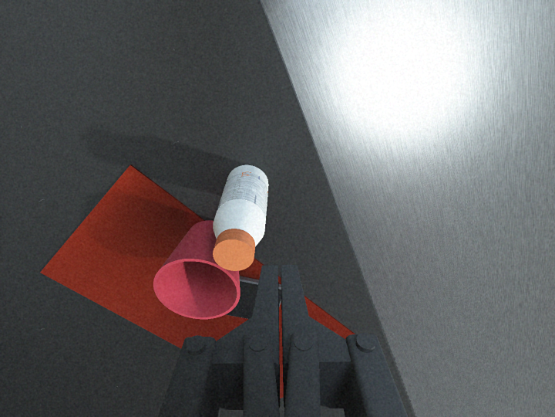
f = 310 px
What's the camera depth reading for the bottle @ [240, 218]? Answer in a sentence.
Its depth is about 239 millimetres.
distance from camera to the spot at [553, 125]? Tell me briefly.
947 millimetres, roughly.
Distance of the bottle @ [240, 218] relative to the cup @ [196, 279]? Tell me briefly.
approx 141 millimetres
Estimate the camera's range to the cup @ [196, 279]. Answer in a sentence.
The depth is 346 millimetres.
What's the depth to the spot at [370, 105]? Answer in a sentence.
The spot at [370, 105] sits about 923 millimetres away.
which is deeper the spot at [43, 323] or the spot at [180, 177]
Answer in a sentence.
The spot at [43, 323] is farther.
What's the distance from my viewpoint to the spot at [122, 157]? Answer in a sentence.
Its depth is about 307 millimetres.
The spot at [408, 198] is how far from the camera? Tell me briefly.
Approximately 1091 millimetres.
